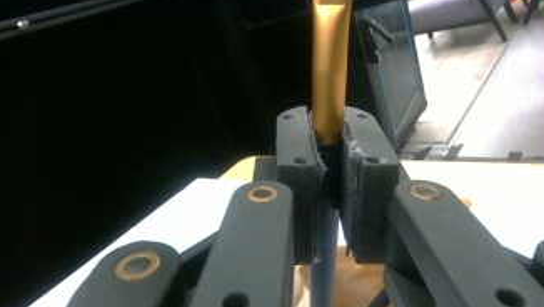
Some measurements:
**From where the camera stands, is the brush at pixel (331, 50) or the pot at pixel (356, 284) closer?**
brush

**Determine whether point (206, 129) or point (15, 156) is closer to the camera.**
point (15, 156)

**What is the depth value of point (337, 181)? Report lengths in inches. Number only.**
4.1

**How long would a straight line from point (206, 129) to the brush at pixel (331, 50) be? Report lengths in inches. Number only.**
55.6

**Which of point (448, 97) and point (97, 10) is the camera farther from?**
point (448, 97)

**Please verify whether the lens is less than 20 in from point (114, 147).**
No

